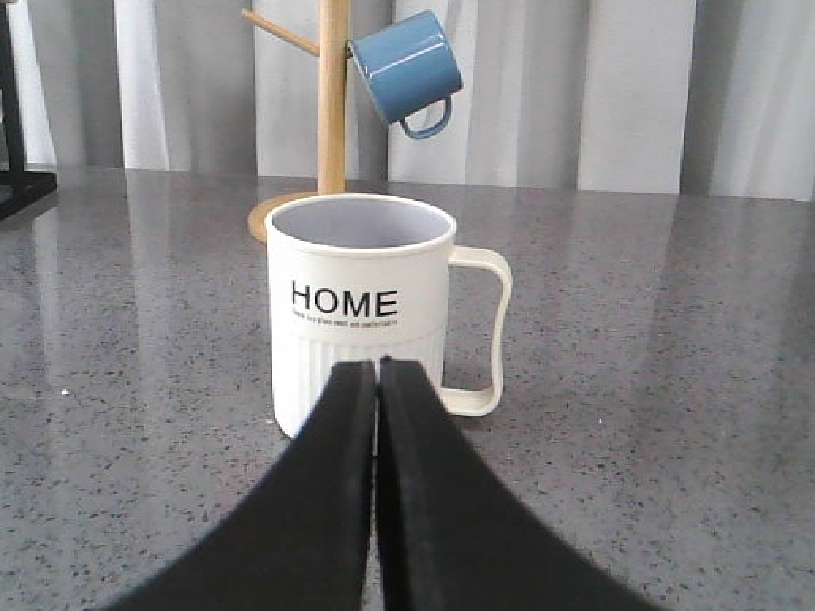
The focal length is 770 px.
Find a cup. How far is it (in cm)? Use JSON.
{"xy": [405, 64], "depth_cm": 56.1}
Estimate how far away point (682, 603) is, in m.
0.266
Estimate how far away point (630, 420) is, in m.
0.370
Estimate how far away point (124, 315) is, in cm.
46.3
